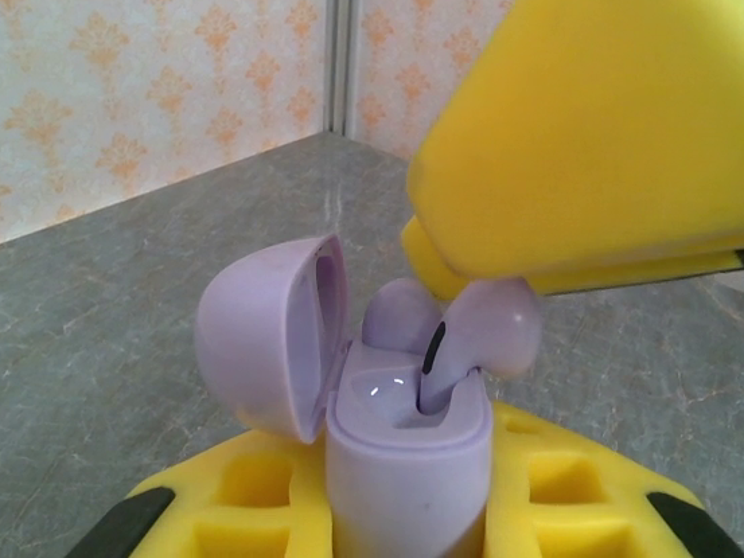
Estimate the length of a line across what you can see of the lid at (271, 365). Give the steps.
True span ≈ 2.4 cm
Edges: (271, 248), (271, 432)
Span in pixels = 432 − 248 = 184 px
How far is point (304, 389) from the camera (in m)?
0.066
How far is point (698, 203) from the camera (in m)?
0.043
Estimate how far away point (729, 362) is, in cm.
45.9
